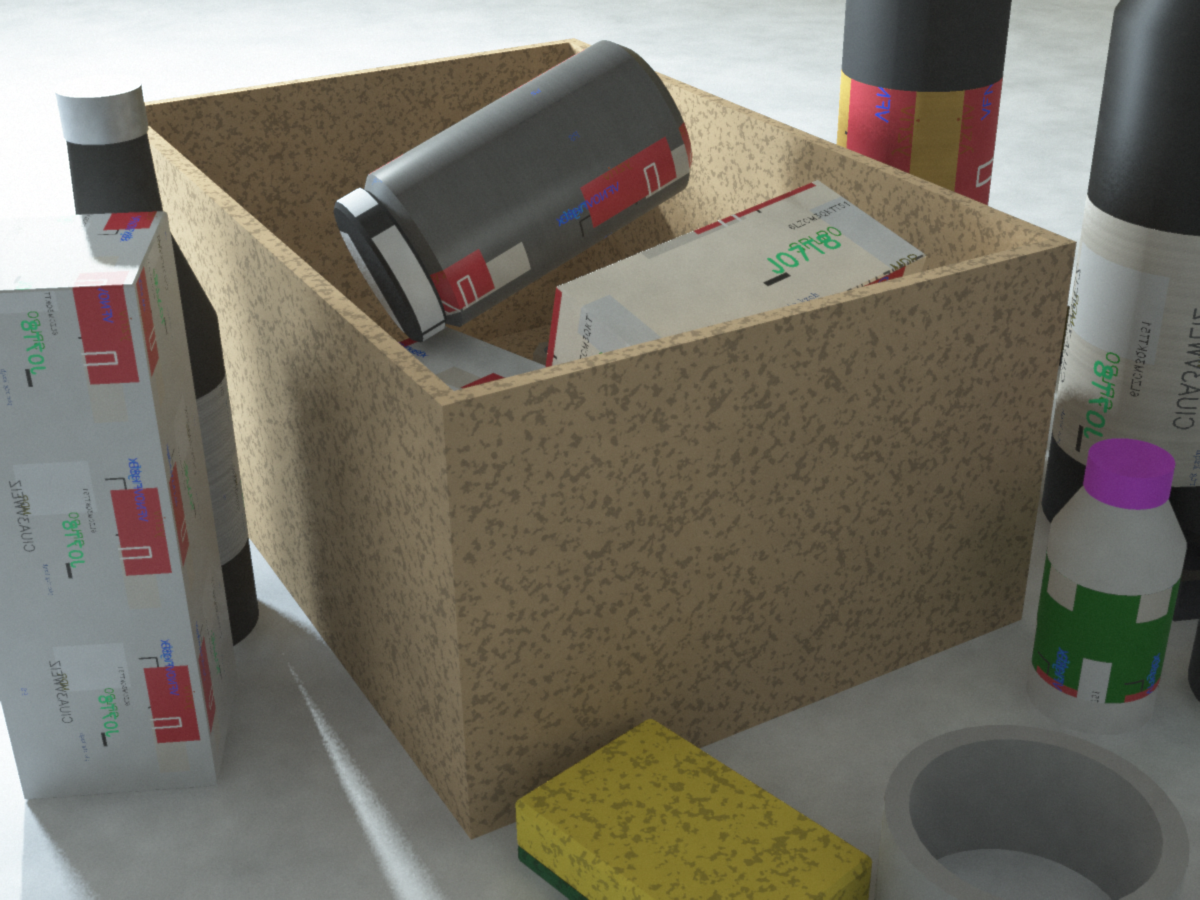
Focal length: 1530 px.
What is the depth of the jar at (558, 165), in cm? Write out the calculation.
Physical size ≈ 15.4 cm
Opposite edges: (365, 279), (673, 99)
Apparent size = √((673 − 365)² + (279 − 99)²) = 357 px
Distance = focal length × physical size ÷ apparent size = 1530 × 15.4 ÷ 357 = 66.0 cm
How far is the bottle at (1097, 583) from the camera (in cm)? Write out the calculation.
Physical size ≈ 4.7 cm
Opposite edges: (1043, 573), (1176, 598)
Apparent size = √((1176 − 1043)² + (598 − 573)²) = 135 px
Distance = focal length × physical size ÷ apparent size = 1530 × 4.7 ÷ 135 = 53.3 cm
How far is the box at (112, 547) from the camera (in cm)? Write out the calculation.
Physical size ≈ 20.8 cm
Opposite edges: (98, 214), (123, 791)
Apparent size = √((123 − 98)² + (791 − 214)²) = 578 px
Distance = focal length × physical size ÷ apparent size = 1530 × 20.8 ÷ 578 = 55.1 cm
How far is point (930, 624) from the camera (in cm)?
61.8
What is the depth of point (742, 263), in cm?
57.4
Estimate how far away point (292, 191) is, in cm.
80.2
